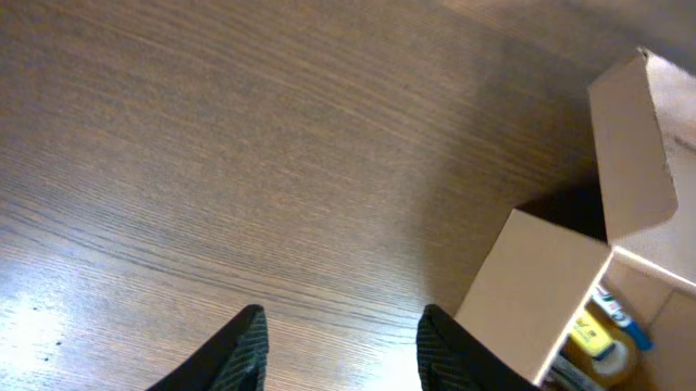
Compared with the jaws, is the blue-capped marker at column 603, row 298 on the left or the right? right
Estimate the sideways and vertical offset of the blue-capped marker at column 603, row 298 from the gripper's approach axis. right by 226 mm, down by 146 mm
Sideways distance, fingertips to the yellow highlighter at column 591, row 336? right by 210 mm
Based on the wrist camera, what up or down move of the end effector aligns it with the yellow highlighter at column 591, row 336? down by 169 mm
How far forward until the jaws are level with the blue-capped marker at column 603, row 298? 170 mm
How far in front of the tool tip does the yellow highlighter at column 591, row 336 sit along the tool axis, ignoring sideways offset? 149 mm
